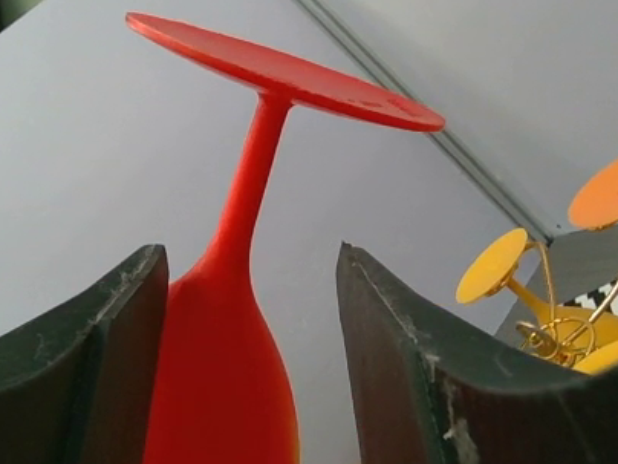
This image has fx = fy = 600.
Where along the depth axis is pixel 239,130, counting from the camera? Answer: 99.5 centimeters
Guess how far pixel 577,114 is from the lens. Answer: 91.7 centimeters
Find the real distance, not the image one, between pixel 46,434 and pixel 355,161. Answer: 103.0 centimeters
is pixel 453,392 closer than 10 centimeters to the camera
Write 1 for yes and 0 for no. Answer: 1
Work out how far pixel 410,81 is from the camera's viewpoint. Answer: 109.0 centimeters
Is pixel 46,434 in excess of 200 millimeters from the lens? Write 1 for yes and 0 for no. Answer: 0
